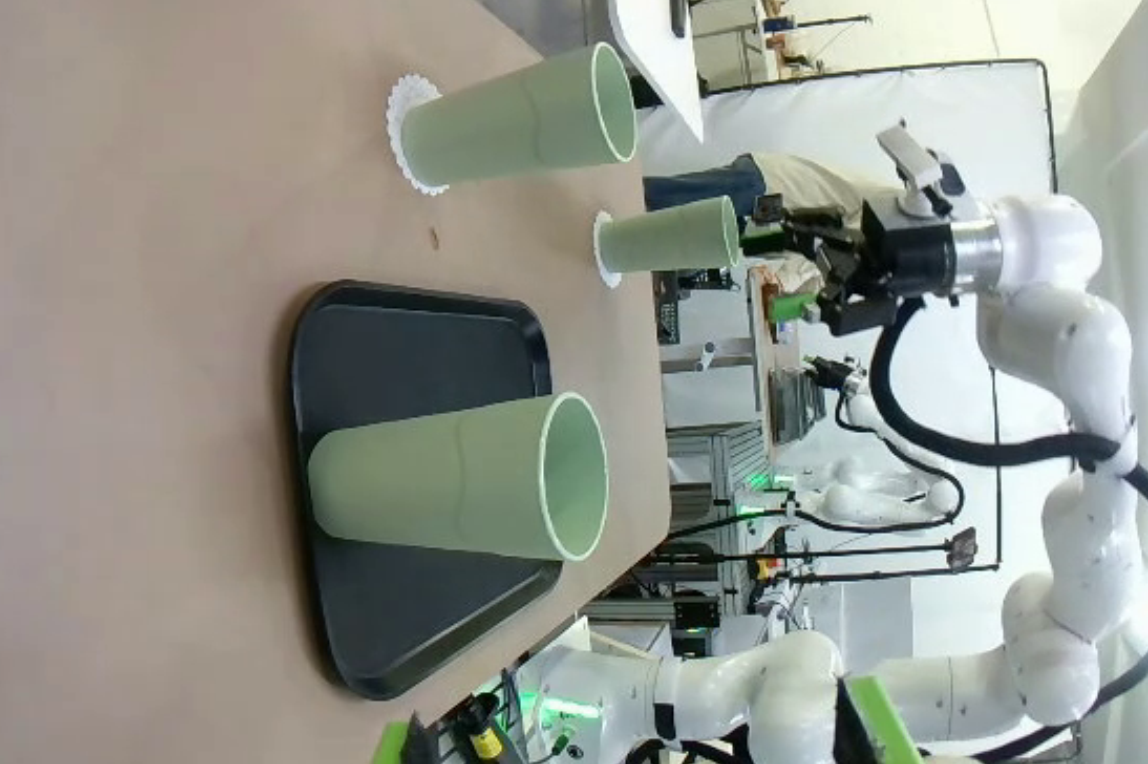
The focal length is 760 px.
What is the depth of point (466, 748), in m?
0.780
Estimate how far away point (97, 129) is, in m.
0.260
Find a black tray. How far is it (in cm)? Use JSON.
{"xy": [383, 353], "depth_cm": 49.4}
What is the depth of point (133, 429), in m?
0.292
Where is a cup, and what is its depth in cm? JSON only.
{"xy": [508, 479], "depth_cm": 35.3}
